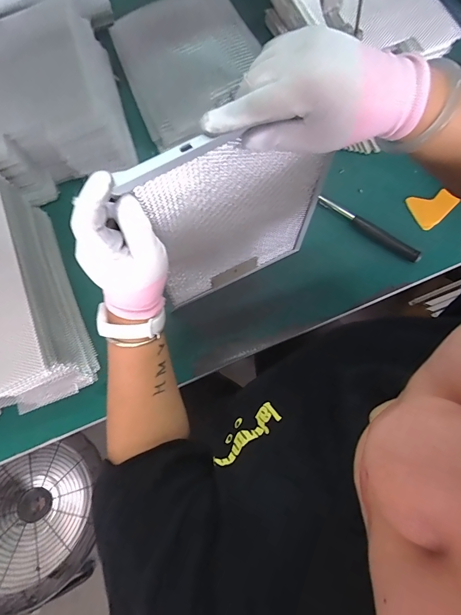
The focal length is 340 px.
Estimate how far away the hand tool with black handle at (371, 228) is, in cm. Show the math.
Edges: (317, 199), (418, 260)
True size: about 21.6 cm
Size in the image = sqrt((418 - 317)^2 + (260 - 199)^2) = 118 px
Distance from the camera = focal length * true size / size in the image = 340 * 21.6 / 118 = 62.2 cm
